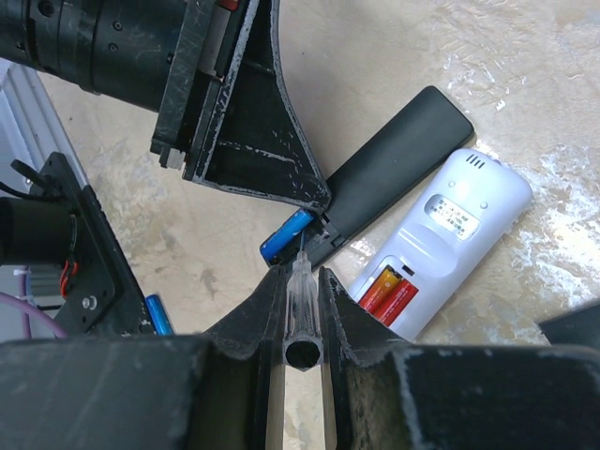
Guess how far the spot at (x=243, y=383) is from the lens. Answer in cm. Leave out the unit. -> 4.9
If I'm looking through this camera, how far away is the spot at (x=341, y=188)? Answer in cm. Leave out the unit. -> 22.5
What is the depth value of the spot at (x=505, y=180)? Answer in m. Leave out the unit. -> 0.174
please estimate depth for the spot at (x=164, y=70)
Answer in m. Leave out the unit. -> 0.164
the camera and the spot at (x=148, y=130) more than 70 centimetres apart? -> no
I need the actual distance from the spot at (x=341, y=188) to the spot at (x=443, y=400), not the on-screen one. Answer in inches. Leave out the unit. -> 7.8
